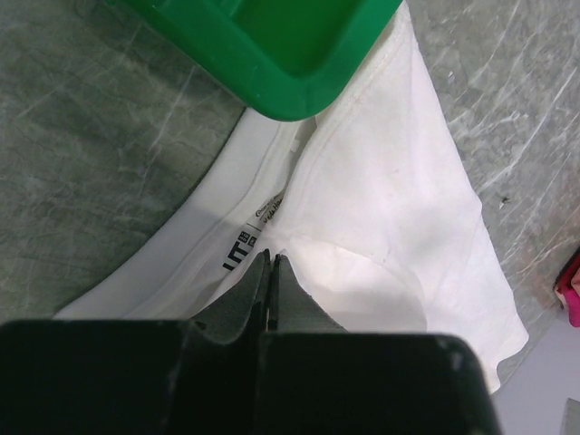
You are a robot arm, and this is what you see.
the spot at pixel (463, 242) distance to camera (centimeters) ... 28.3
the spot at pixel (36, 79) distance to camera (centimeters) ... 10.9
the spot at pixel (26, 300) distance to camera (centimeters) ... 13.7
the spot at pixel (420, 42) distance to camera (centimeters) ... 19.0
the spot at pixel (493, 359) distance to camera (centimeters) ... 52.7
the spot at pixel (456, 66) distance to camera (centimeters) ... 21.4
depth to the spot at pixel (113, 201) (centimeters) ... 13.8
